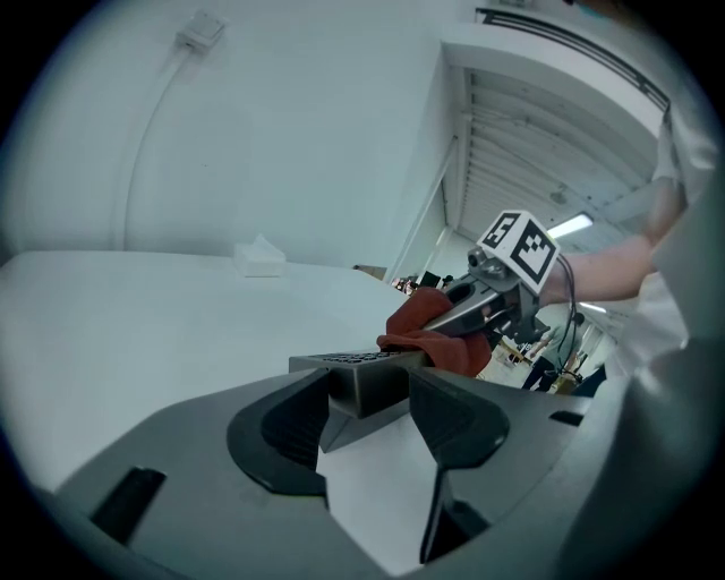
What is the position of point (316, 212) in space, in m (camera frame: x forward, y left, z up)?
(0.644, 0.193, 0.309)

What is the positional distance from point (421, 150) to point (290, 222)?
1.174 m

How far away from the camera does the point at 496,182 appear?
2020 millimetres

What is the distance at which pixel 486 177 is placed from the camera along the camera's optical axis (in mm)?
2060

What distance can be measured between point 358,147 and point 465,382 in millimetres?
858

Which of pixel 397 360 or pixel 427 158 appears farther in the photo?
pixel 427 158

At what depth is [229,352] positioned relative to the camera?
0.167 m

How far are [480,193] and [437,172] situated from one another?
1.776m

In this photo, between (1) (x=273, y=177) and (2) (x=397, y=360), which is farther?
(1) (x=273, y=177)

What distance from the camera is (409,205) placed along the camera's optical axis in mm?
1384

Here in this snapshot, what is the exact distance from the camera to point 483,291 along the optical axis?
178mm

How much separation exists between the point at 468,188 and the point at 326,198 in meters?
3.323

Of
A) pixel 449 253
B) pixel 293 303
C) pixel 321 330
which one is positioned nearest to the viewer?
pixel 321 330

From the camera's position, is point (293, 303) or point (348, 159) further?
point (348, 159)

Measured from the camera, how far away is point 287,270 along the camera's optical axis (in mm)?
466

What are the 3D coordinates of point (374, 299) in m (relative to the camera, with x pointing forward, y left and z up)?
(0.544, -0.032, -0.036)

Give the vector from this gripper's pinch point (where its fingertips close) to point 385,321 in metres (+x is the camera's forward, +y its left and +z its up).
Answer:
(0.322, -0.047, -0.031)

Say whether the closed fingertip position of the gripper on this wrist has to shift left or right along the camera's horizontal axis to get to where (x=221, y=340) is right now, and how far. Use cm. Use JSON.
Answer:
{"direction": "left", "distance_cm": 19.0}

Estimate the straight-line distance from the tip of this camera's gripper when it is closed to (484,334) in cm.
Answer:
16.5

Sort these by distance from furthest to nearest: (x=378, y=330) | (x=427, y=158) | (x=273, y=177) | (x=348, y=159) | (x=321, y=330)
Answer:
(x=427, y=158) → (x=348, y=159) → (x=273, y=177) → (x=378, y=330) → (x=321, y=330)

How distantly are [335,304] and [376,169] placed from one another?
0.782m

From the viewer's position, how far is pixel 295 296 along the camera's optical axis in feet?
1.167

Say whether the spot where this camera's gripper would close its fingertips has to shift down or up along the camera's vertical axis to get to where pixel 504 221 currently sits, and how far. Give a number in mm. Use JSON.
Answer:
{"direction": "up", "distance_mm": 137}

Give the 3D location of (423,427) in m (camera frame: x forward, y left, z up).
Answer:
(0.073, -0.031, -0.074)

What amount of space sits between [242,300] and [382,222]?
3.465 feet

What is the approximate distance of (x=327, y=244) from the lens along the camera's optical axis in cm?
80.1

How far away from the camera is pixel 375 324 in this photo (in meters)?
0.392
